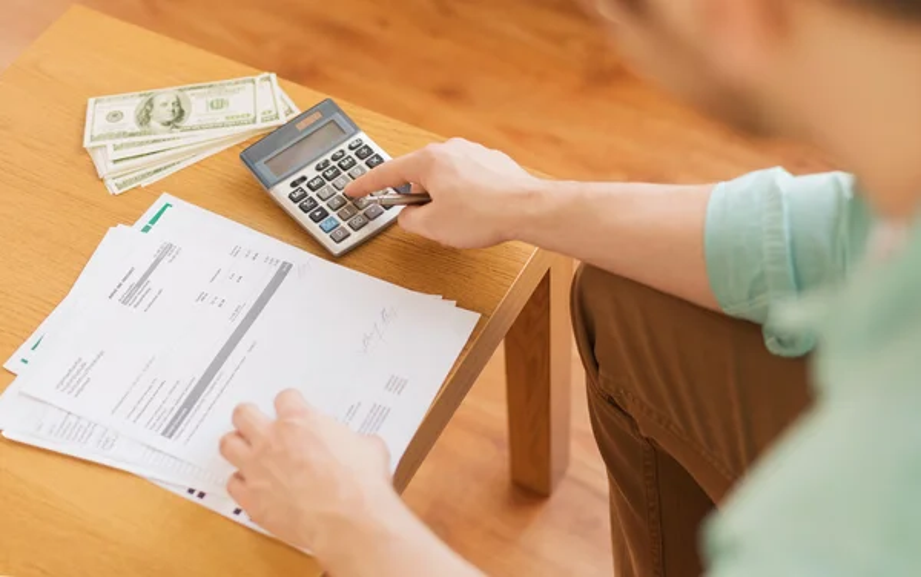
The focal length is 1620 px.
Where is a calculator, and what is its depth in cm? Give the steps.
Location: (321, 175)
Edges: (284, 125), (367, 240)
Apparent size = √((367 - 284)² + (240 - 125)²) = 142 px
Physical size ≈ 10.7 cm
Distance = focal length · physical size / apparent size = 1620 · 10.7 / 142 = 122.1 cm
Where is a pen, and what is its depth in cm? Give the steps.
Location: (401, 198)
Edges: (369, 200), (430, 198)
Apparent size = √((430 - 369)² + (200 - 198)²) = 61 px
Physical size ≈ 4.5 cm
Distance = focal length · physical size / apparent size = 1620 · 4.5 / 61 = 119.5 cm
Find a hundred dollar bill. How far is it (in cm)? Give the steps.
Location: (177, 112)
Edges: (86, 123), (277, 100)
Apparent size = √((277 - 86)² + (123 - 100)²) = 192 px
Physical size ≈ 15.2 cm
Distance = focal length · physical size / apparent size = 1620 · 15.2 / 192 = 128.2 cm
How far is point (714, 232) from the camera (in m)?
1.09
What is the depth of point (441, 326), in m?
1.14
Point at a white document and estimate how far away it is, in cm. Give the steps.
Location: (241, 341)
Edges: (45, 338), (462, 341)
Apparent size = √((462 - 45)² + (341 - 338)²) = 417 px
Physical size ≈ 29.3 cm
Distance = focal length · physical size / apparent size = 1620 · 29.3 / 417 = 113.8 cm
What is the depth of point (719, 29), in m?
0.82
